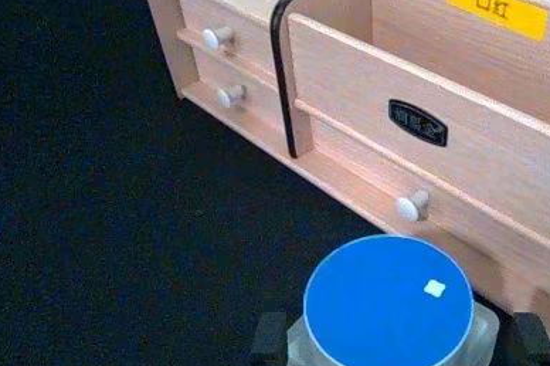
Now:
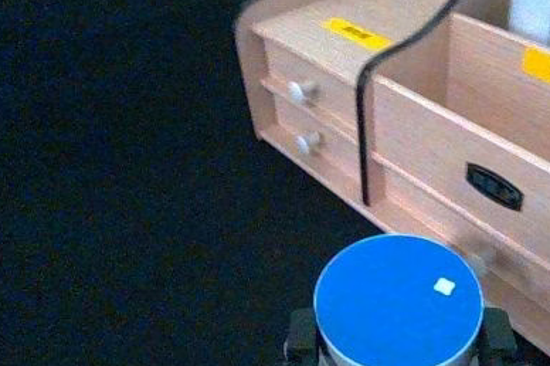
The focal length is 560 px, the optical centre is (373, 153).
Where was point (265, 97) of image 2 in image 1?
[184, 51]
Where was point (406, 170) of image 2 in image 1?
[331, 116]
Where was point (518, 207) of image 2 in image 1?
[443, 142]
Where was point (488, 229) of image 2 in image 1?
[417, 170]
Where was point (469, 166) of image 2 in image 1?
[392, 103]
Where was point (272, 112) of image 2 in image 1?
[193, 68]
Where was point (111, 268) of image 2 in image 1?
[17, 241]
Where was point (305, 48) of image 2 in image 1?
out of view
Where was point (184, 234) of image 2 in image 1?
[100, 200]
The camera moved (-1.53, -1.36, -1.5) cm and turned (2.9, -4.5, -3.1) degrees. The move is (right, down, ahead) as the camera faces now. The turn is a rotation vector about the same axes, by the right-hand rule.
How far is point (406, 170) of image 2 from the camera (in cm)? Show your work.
Same point in image 1: (331, 116)
Lens distortion: small
Corrected for the turn = (331, 116) rotated by (-2.9, 4.5, 3.1) degrees = (376, 143)
Parallax in x = 376 - 406 = -30 px
Pixels from centre = 376 - 373 = 3 px
Depth = (focal length * move right - pixels from centre * move ahead) / parallax = (560 * (-1.53) - 3 * (-1.5)) / (-30) = (-856.8 - (-4.5)) / (-30) = -852.3 / (-30) = 28.4 cm
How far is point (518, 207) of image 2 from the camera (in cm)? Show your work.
Same point in image 1: (443, 142)
Lens distortion: small
Corrected for the turn = (443, 142) rotated by (-2.9, 4.5, 3.1) degrees = (488, 175)
Parallax in y = 175 - 207 = -32 px
Pixels from centre = 175 - 153 = 22 px
Depth = (focal length * move down - pixels from centre * move ahead) / parallax = (560 * (-1.36) - 22 * (-1.5)) / (-32) = (-761.6 - (-33)) / (-32) = -728.6 / (-32) = 22.8 cm
